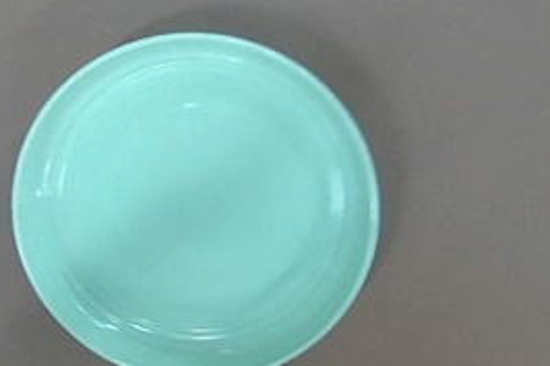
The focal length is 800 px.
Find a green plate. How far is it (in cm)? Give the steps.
Position in the image: (199, 197)
Edges: (13, 207), (377, 207)
Apparent span = 377 - 13 = 364 px
Actual span ≈ 19.6 cm
Depth = focal length * actual span / apparent span = 800 * 19.6 / 364 = 43.1 cm
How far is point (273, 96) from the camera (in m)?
0.435
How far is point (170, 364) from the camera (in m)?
0.461
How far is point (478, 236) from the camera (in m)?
0.467
